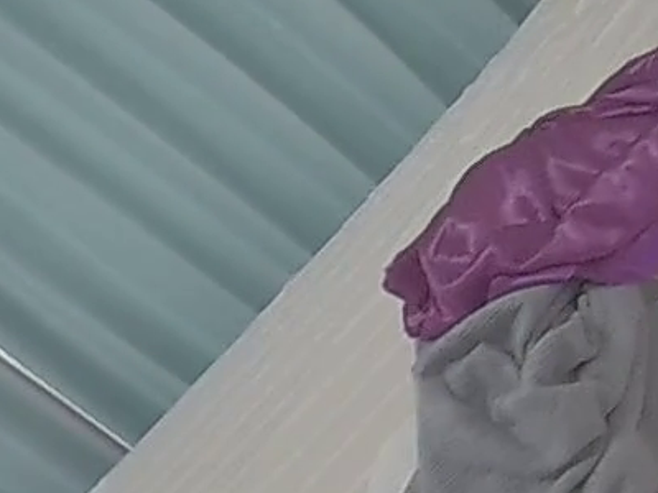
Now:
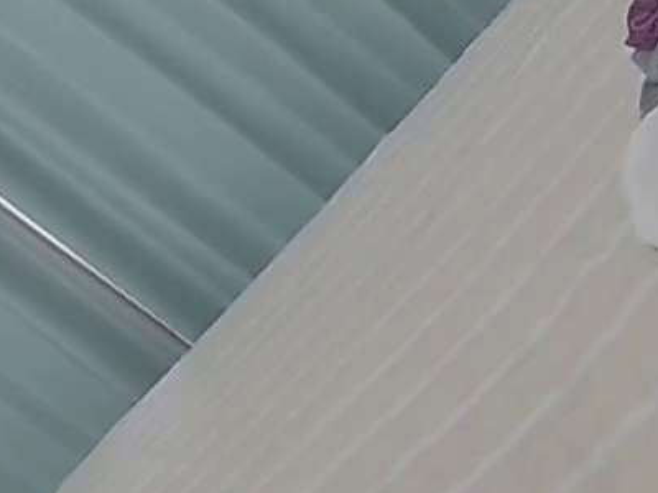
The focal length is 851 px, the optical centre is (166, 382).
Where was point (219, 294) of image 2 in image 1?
[151, 405]
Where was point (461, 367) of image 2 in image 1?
out of view
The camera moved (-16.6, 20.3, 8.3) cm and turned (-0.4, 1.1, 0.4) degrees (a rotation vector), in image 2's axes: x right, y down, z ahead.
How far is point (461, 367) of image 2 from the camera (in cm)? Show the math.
In image 1: out of view, so can't triangulate
Estimated depth ≈ 63.5 cm
